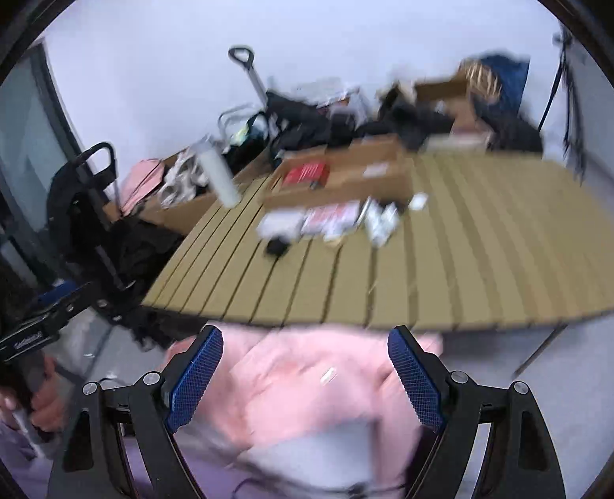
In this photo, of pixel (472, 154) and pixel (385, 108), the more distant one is pixel (385, 108).
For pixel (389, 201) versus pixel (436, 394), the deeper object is pixel (389, 201).
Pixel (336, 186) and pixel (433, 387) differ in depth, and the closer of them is pixel (433, 387).
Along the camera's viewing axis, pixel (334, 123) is 0.947 metres out.
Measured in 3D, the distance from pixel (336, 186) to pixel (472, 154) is 0.449 metres.
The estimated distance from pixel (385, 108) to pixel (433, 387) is 1.096 metres.
